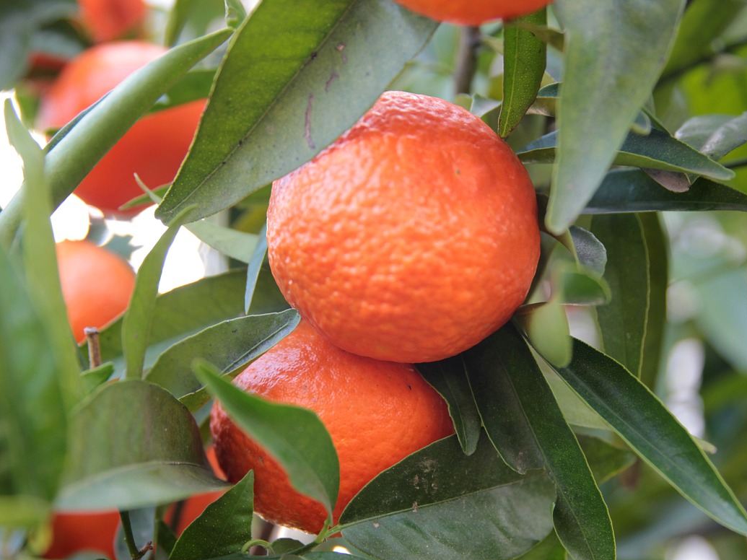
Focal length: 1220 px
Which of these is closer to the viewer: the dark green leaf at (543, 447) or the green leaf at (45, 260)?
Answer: green leaf
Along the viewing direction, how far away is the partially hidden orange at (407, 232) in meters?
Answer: 0.275
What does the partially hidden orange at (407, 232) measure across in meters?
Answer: 0.062
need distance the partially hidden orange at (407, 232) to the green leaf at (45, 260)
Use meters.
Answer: 0.078
